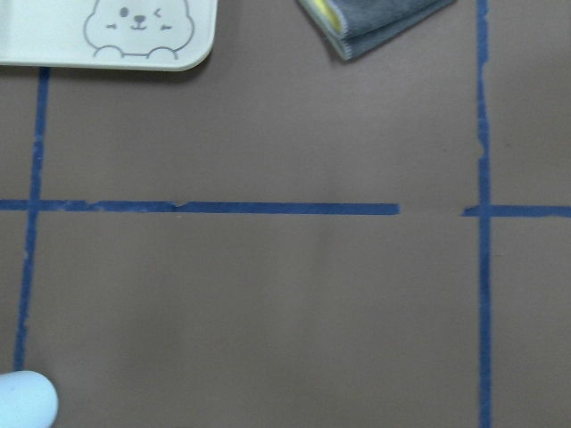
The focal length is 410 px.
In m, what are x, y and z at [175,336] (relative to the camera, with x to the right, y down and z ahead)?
(-0.095, 0.106, 0.352)

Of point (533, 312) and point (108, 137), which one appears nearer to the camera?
point (533, 312)

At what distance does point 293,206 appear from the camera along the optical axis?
1.180ft

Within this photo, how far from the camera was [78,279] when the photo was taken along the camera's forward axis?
0.360 m

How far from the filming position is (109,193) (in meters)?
0.367

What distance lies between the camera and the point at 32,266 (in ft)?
1.190

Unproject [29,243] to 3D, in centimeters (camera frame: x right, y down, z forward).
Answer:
(-22.7, 2.8, 36.5)

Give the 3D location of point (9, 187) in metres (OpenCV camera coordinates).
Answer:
(-0.250, -0.023, 0.370)

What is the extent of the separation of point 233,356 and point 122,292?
0.362ft

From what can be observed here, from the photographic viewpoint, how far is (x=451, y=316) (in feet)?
1.134

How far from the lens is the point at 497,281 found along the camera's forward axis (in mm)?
347

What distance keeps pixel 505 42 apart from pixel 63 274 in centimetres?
44.2

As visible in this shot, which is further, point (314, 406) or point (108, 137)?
point (108, 137)

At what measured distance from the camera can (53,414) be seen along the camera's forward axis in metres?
0.343

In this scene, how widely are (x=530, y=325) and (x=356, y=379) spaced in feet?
0.497

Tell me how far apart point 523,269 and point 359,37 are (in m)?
0.243

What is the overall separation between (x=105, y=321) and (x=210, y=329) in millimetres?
91

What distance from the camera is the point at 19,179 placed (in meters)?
0.371

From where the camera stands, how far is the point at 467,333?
0.344m

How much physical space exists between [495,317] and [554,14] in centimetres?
27.6
